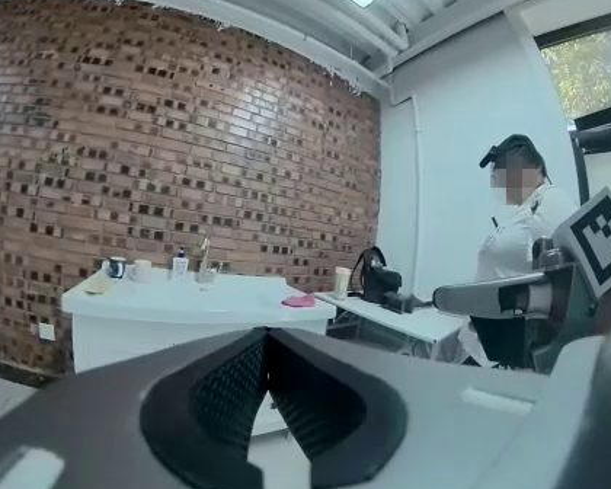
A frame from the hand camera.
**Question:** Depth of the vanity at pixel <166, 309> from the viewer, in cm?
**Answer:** 57.8 cm, roughly.

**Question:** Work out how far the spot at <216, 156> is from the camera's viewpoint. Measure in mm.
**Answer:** Maybe 1085 mm.

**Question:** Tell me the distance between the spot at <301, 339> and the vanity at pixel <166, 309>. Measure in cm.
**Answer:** It comes to 65.5 cm.

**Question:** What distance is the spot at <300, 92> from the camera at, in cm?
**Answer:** The spot at <300, 92> sits about 137.5 cm away.

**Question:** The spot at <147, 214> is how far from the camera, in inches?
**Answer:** The camera is 35.8 in from the spot at <147, 214>.

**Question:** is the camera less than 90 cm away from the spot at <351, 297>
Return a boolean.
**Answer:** False

